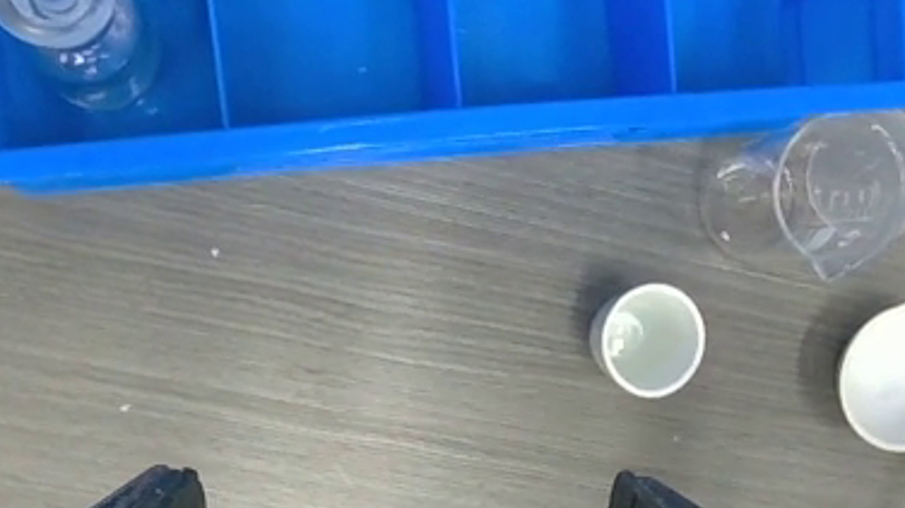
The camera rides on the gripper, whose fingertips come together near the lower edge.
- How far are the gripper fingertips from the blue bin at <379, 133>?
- About 18.7 cm
